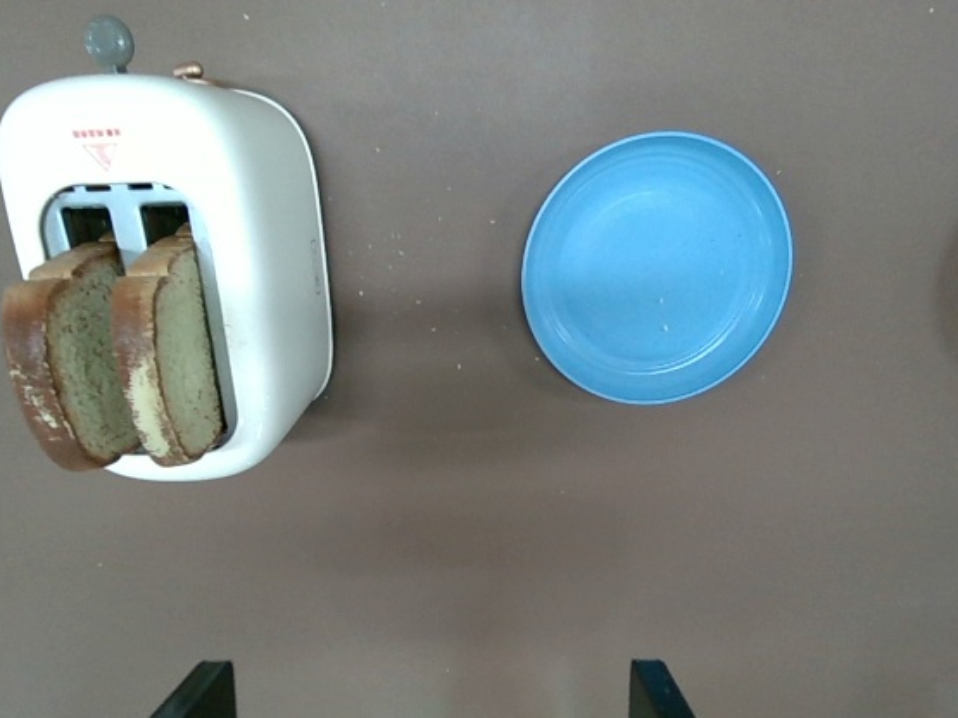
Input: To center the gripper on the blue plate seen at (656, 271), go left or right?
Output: Right.
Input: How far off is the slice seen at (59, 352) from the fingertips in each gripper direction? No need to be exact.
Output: Left: 0.18 metres, up: 0.08 metres, forward: 0.15 metres.
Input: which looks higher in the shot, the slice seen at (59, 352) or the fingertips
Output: The slice seen at (59, 352).
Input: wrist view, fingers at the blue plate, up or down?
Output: Up.
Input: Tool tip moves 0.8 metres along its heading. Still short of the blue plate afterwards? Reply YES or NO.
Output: NO.
